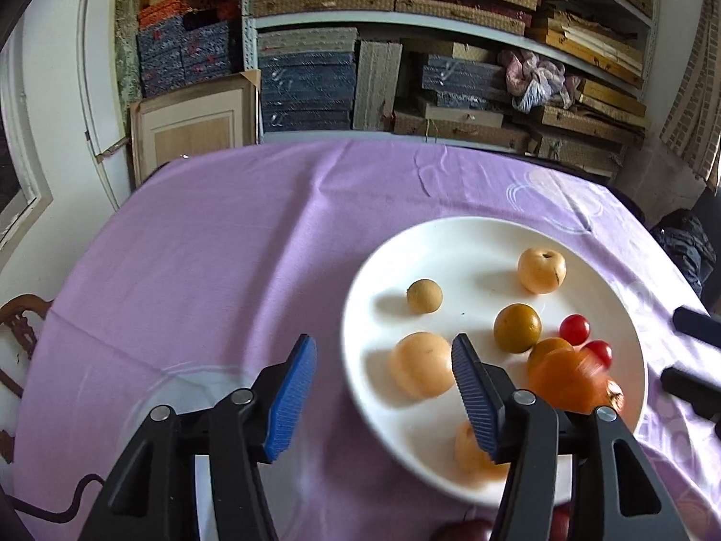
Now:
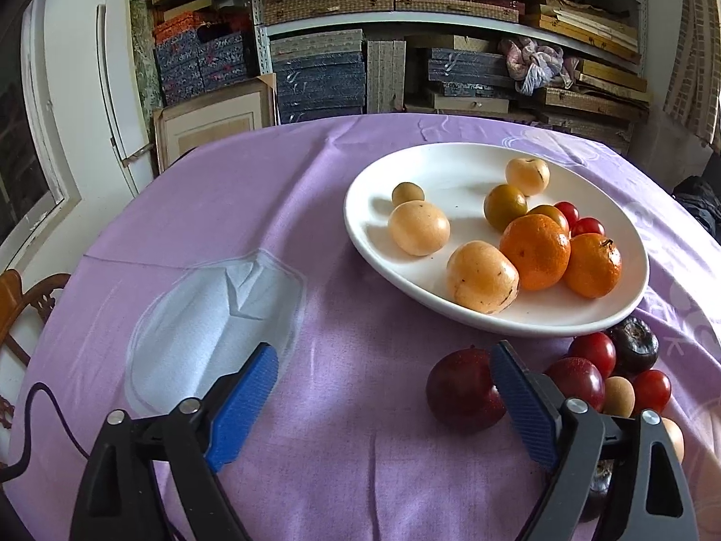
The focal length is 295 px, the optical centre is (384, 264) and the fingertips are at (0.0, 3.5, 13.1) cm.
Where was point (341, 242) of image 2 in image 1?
[338, 379]
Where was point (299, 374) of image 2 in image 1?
[312, 535]
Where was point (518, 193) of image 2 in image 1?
[533, 313]
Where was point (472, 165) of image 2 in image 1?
[481, 248]
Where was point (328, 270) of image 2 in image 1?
[326, 424]
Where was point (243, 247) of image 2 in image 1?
[223, 352]
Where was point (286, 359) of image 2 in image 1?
[297, 521]
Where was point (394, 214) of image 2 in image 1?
[399, 351]
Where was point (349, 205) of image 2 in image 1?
[347, 327]
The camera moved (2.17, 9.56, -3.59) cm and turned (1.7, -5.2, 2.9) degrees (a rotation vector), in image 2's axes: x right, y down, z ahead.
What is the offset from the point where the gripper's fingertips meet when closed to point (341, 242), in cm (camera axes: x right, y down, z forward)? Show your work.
Match in image 1: (338, 379)
Lens distortion: small
Without the rotation = (338, 379) rotated by (-1.7, 5.2, -2.9) degrees = (371, 390)
Shift in y = 390 - 242 = 148 px
Pixels from centre = 390 - 264 = 126 px
Depth = (focal length * move down - pixels from centre * move ahead) / shift = (295 * 9.56 - 126 * (-3.59)) / 148 = (2820.2 - (-452.34)) / 148 = 3272.54 / 148 = 22.1 cm
Right of the camera = (x - centre x) * depth / focal length = (341 - 384) * 22.1 / 295 = -3.2 cm
Down from the camera = (y - centre y) * depth / focal length = (242 - 264) * 22.1 / 295 = -1.6 cm
Offset = (right, down, depth) - fingertips = (-3.2, -1.6, 22.1) - (0.0, 3.5, 13.1) = (-3.2, -5.1, 9.0) cm
If I closed now, would that point be between the fingertips? no
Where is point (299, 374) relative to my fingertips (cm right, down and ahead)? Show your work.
Match in image 1: (312, 535)
Lens distortion: too large to triangulate
Depth by eye: about 14.4 cm
Right of the camera: about -4.5 cm
Down from the camera: about 5.8 cm
Offset = (right, down, depth) - fingertips = (-4.5, 5.8, 14.4) - (0.0, 3.5, 13.1) = (-4.5, 2.3, 1.3) cm
If I closed now, would that point be between the fingertips? no
